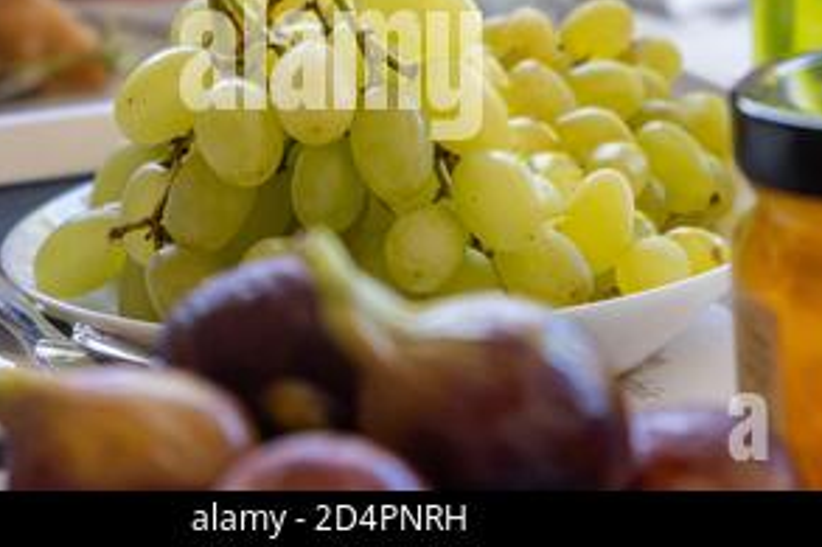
From the camera's viewpoint, the farther of the green grape at (x=413, y=9) and the purple fig at (x=475, y=385) is the green grape.
Judging from the image, the white plate at (x=601, y=321) is about 17 cm long.
Tip to tip, the purple fig at (x=475, y=385) measures about 7 cm.
